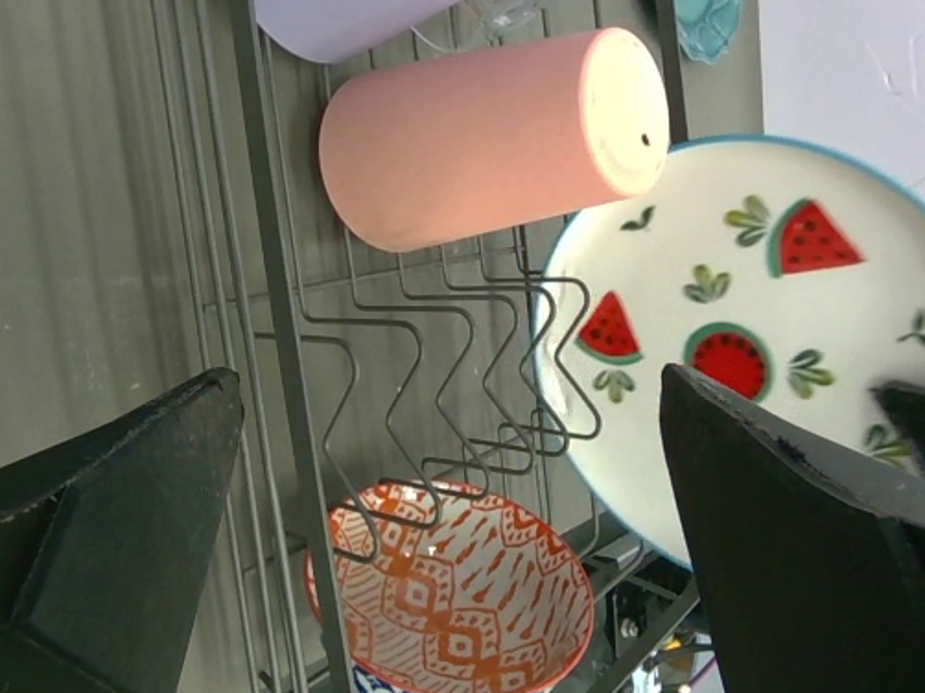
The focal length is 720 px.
**Question:** After the wrist spins the camera 180 degrees about its viewing axis, where does the white plate at <774, 266> appear, right or left?
**Answer:** Left.

**Question:** To grab the white plate at <774, 266>, should the gripper move toward the right or left side of the image?
**Answer:** Right.

